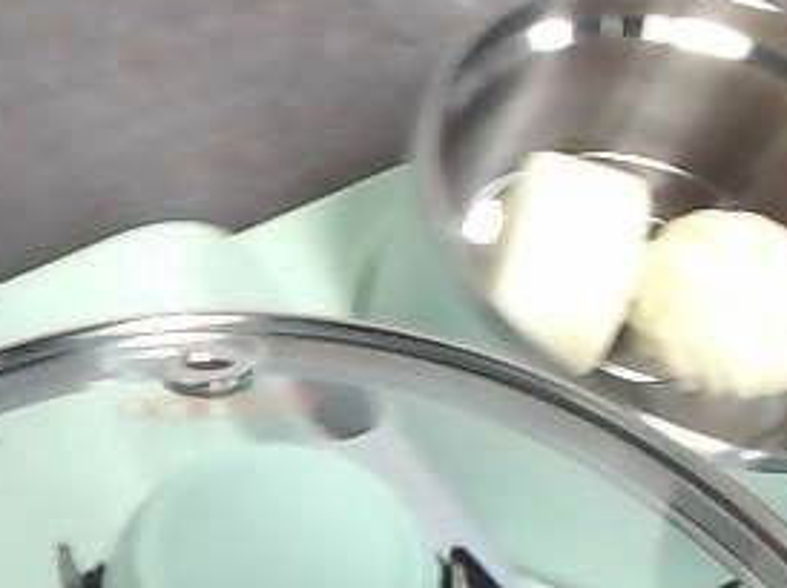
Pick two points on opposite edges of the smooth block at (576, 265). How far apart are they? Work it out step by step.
Physical span ≈ 4.0 cm
Endpoints: (495, 247), (638, 280)
Span in the image = √((638 − 495)² + (280 − 247)²) = 147 px
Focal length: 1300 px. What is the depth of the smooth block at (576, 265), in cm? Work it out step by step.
Distance from the camera = focal length × physical span / span in the image = 1300 × 4.0 / 147 = 35.4 cm
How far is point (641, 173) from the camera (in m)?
0.41
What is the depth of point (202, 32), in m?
0.54
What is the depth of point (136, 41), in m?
0.53
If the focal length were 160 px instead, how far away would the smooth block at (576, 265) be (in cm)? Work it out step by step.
Distance from the camera = focal length × physical span / span in the image = 160 × 4.0 / 147 = 4.4 cm
